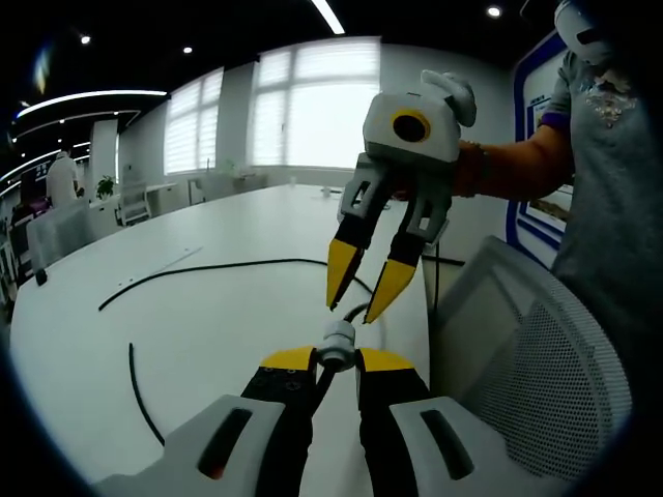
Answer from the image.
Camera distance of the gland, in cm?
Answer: 10.8 cm.
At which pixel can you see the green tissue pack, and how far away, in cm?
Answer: I don't see the green tissue pack anywhere in the frame.
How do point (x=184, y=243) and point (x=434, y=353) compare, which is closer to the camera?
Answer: Point (x=434, y=353).
